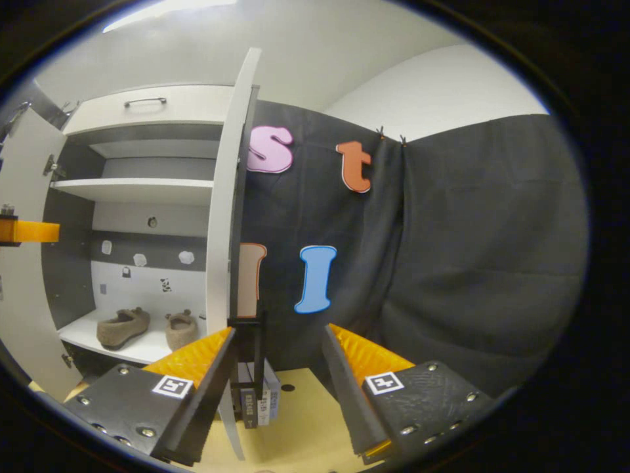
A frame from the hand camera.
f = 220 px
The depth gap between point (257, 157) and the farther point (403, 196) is 26.0cm.
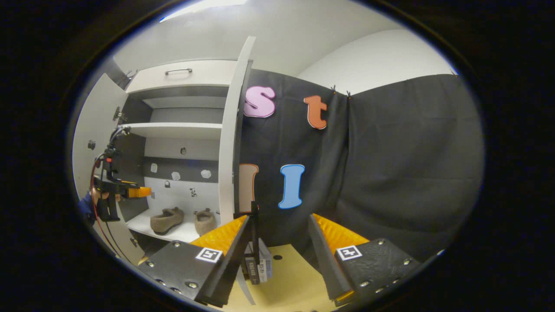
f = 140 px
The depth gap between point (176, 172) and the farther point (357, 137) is 26.9cm.
